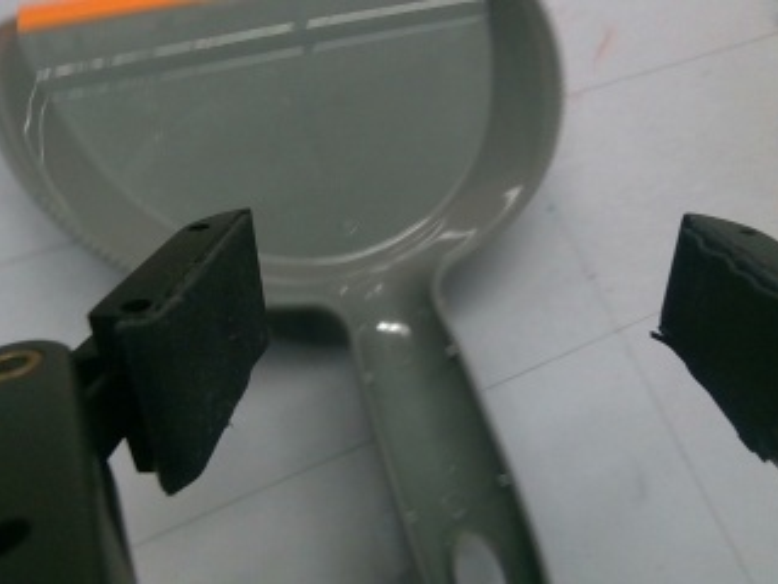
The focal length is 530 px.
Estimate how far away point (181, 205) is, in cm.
17.5
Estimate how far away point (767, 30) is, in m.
0.237
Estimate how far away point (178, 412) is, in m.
0.073
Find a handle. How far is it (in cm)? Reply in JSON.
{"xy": [465, 529], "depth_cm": 15.4}
